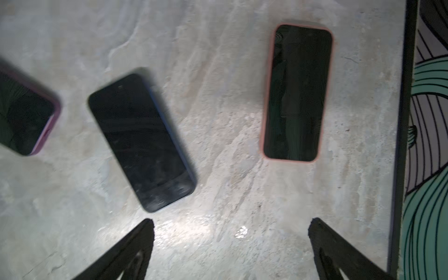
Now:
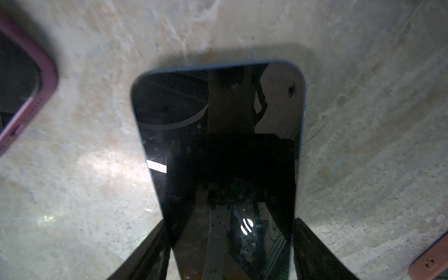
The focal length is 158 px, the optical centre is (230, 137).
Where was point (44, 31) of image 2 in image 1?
[56, 93]
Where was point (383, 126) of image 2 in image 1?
[191, 82]
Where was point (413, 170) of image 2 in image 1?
[218, 96]
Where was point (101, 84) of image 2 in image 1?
[76, 105]
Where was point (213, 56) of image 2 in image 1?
[114, 81]
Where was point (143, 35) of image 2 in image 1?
[88, 83]
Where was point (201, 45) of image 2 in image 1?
[108, 79]
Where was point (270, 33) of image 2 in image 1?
[130, 67]
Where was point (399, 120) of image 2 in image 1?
[196, 78]
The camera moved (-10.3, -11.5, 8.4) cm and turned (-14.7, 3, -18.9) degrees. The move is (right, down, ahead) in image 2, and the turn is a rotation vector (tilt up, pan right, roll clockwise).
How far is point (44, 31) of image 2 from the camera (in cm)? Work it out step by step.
Same point in image 1: (56, 93)
Lens distortion: small, but non-square pixels can throw off triangulation
Depth by eye ≈ 6.2 cm
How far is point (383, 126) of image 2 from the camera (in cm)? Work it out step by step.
Same point in image 1: (191, 82)
Lens distortion: small
With the camera's turn undone = (191, 82) rotated by (14.7, -3, 18.9) degrees = (206, 17)
Parallax in x = 206 − 383 = -177 px
Pixels from centre = 206 − 230 = -24 px
Depth = (focal length × move right − pixels from centre × move ahead) ÷ parallax = (158 × (-10.3) − (-24) × 8.4) ÷ (-177) = (-1627.4 − (-201.6)) ÷ (-177) = -1425.8 ÷ (-177) = 8.1 cm
